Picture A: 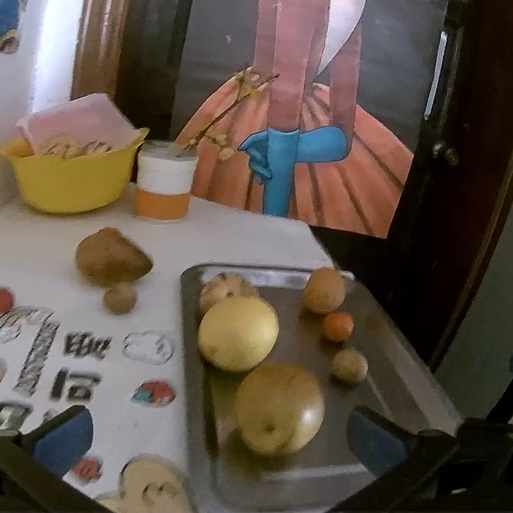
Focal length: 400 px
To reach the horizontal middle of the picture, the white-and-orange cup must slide right.
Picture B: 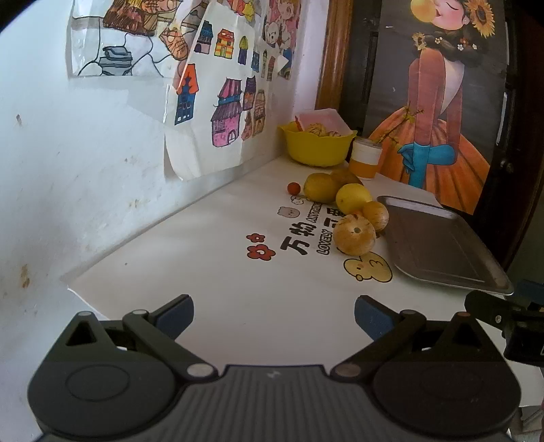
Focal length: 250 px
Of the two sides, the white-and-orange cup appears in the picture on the right.
